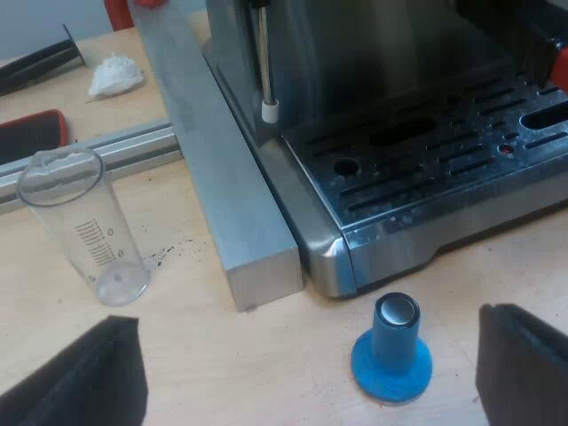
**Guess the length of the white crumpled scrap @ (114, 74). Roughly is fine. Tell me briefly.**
Somewhere around 6 centimeters.

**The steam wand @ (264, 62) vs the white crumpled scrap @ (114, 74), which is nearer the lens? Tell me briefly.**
the steam wand

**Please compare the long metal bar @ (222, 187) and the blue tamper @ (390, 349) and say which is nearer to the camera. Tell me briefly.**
I'd say the blue tamper.

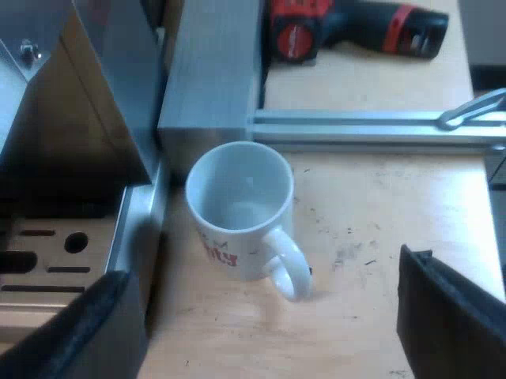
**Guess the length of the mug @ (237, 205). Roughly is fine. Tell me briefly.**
Somewhere around 12 centimeters.

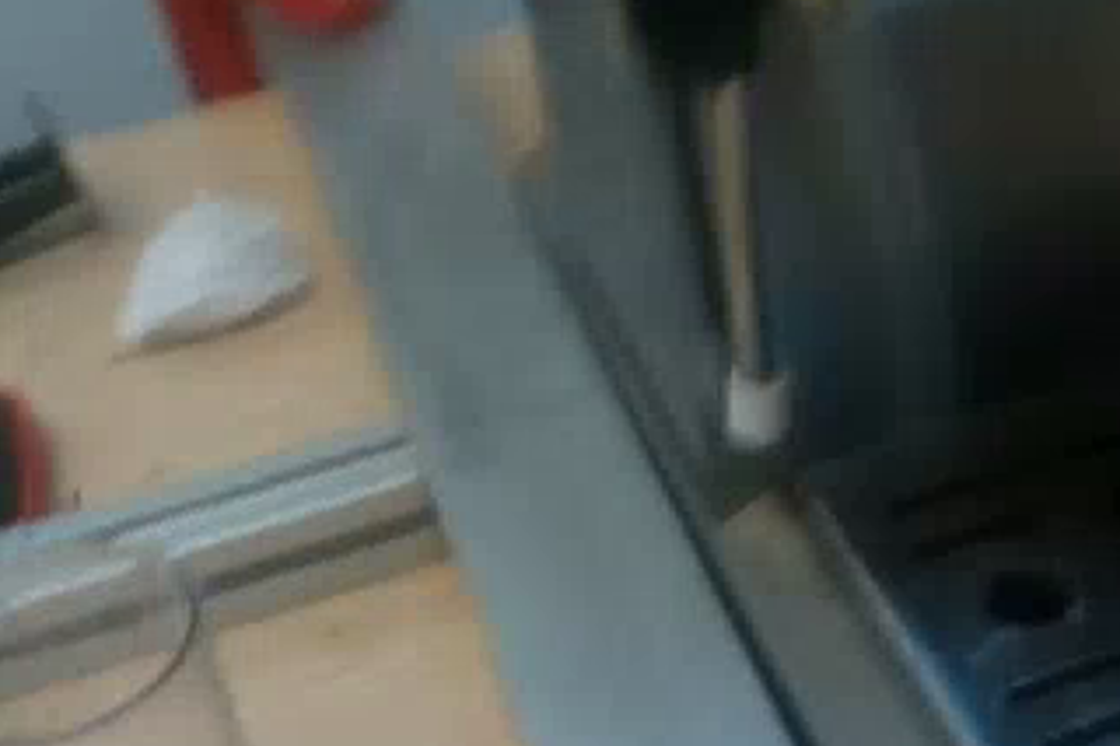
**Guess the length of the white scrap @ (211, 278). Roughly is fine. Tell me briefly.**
Somewhere around 5 centimeters.

